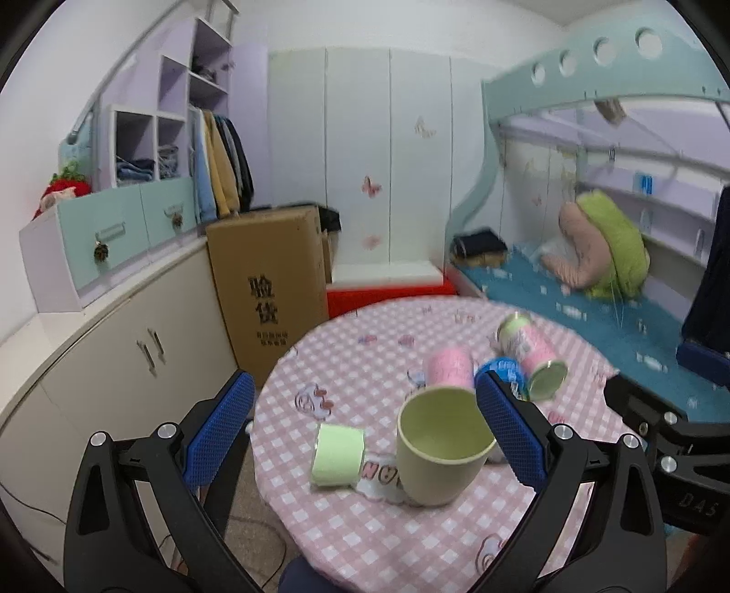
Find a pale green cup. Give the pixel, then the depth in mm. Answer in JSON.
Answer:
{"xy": [438, 447], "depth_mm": 234}

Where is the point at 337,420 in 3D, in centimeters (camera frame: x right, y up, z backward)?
(-3.3, -15.6, -31.6)

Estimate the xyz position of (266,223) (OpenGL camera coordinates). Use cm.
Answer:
(-36.9, 26.0, -98.4)

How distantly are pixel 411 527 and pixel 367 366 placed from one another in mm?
255

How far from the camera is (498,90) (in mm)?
1214

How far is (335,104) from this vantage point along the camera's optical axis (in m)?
1.42

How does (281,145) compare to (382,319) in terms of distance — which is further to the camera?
(281,145)

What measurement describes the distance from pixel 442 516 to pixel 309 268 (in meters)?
0.99

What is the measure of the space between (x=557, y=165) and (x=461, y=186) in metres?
0.87

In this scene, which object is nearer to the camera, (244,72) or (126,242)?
(126,242)

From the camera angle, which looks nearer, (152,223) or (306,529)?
(306,529)

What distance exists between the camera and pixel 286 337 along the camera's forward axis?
120.4 cm

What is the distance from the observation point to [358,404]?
34.1 cm

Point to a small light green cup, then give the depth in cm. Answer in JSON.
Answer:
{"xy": [338, 456], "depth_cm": 21.4}

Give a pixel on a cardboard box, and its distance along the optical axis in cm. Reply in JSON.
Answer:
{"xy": [269, 292], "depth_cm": 111.3}

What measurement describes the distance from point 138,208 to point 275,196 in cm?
101.9

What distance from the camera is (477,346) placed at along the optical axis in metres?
0.44

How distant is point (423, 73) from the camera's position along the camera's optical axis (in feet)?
4.43

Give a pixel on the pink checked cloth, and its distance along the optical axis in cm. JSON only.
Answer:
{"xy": [365, 525], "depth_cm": 18.9}

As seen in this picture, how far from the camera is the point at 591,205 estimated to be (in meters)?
1.19

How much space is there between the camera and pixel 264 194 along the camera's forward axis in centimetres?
154.9
